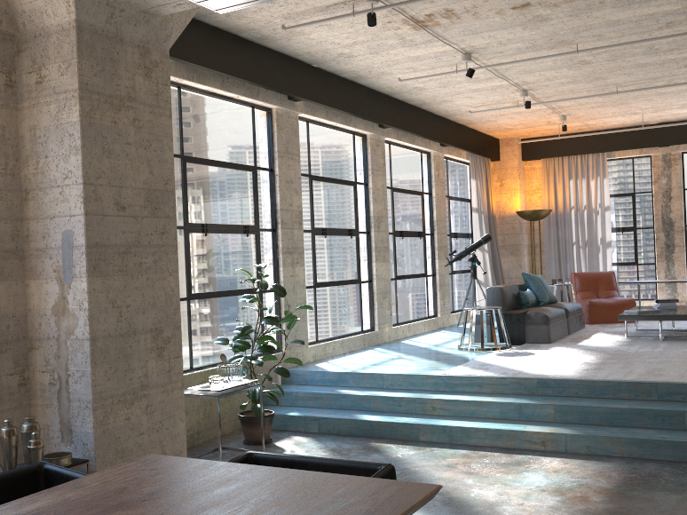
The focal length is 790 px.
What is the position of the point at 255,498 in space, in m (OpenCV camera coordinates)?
(-0.29, 0.80, 2.58)

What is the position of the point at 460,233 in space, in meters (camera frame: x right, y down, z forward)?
(1.95, -0.39, 13.27)

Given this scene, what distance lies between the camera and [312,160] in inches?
352

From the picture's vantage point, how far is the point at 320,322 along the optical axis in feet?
29.4

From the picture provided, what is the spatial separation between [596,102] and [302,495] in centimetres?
1011

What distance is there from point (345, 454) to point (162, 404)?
1557 mm

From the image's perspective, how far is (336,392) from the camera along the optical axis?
737cm

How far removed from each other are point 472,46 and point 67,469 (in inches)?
246

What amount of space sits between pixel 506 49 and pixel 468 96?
2.31 metres

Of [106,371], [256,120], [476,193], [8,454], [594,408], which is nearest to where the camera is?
[8,454]

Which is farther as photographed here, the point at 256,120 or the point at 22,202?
the point at 256,120

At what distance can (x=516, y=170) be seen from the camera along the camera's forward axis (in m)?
14.4

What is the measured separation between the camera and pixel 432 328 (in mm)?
11817

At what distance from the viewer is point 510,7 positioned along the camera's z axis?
687cm

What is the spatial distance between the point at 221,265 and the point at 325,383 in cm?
158

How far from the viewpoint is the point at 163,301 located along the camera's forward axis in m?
5.63

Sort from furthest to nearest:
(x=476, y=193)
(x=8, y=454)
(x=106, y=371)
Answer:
1. (x=476, y=193)
2. (x=106, y=371)
3. (x=8, y=454)

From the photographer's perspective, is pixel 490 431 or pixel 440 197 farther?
pixel 440 197

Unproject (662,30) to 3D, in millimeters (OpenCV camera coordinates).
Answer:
(3129, -2226, 7871)

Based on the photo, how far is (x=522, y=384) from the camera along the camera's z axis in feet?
22.6

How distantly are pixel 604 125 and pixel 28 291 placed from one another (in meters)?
10.9

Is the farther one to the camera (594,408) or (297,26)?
(297,26)

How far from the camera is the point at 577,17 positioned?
726 cm
